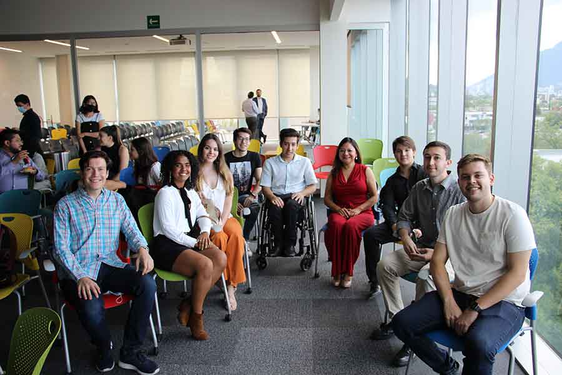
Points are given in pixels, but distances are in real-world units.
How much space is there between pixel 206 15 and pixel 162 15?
72 cm

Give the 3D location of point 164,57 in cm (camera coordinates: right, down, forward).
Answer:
(-204, -227, 849)

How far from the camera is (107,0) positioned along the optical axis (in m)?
7.93

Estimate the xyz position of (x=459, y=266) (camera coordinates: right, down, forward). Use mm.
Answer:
(961, 426, 2615)

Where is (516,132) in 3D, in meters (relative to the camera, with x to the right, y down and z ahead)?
(1.49, -0.35, 3.08)

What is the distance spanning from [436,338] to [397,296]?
3.19ft

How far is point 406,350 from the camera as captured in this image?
3084mm

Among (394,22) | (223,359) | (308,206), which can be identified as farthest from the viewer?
(394,22)

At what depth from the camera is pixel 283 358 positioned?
3.21m

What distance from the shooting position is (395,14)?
24.5ft

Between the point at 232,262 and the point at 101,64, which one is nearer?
the point at 232,262

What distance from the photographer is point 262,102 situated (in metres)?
8.78

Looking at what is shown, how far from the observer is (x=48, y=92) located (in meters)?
9.08

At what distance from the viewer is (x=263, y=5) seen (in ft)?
25.6

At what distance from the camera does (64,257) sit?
9.89 feet

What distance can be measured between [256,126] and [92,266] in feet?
19.9

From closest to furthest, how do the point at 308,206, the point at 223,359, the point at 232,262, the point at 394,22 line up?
the point at 223,359 < the point at 232,262 < the point at 308,206 < the point at 394,22

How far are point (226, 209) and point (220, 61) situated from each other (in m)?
4.82

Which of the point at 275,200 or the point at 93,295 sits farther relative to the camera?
the point at 275,200

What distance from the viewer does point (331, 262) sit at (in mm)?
4898

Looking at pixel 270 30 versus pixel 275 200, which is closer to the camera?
pixel 275 200

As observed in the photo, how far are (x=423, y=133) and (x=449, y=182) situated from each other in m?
2.67

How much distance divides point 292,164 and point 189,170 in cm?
142
